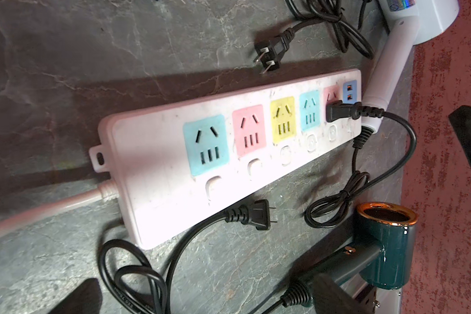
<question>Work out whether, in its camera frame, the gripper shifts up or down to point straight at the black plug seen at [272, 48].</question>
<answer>up</answer>
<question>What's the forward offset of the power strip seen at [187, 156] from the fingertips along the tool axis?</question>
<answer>about 2.7 in</answer>
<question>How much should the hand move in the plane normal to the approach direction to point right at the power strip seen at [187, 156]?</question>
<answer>left 0.5 in, up 1.0 in</answer>
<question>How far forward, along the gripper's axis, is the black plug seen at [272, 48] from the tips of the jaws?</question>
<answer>about 6.1 in</answer>
